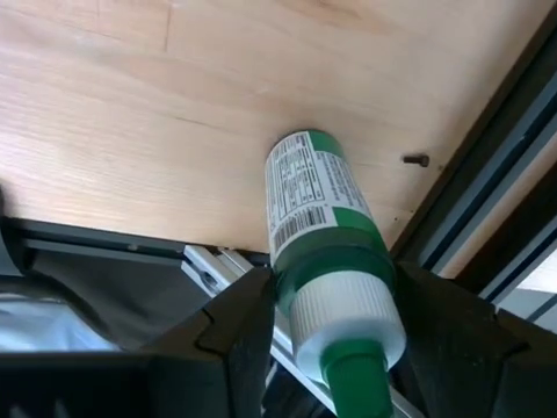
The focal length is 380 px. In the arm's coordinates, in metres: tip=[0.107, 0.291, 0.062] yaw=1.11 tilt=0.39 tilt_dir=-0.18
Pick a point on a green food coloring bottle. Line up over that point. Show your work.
Green food coloring bottle: pixel (320, 232)
Spot straight below the gripper: (308, 156)
Gap right in the picture ≈ -0.004 m
Gap up in the picture ≈ 0.016 m, after correcting for the viewing angle (in raw pixels, the point is below the landing spot)
Picture right, in the arm's axes = (cos(yaw), sin(yaw)) = (cos(1.11), sin(1.11)) = (0.445, 0.896)
Picture up, in the arm's axes = (-sin(yaw), cos(yaw)) = (-0.896, 0.445)
Move = gap right · picture right + gap up · picture up = -0.004 · (0.445, 0.896) + 0.016 · (-0.896, 0.445) = (-0.016, 0.004) m
Goal = tip + move = (0.107, 0.291) + (-0.016, 0.004) = (0.091, 0.295) m
Distance to move = √((-0.016)² + 0.004²) = 0.016 m
Lined up before the move (within 0.02 m)? 0.016 < 0.02, so yes
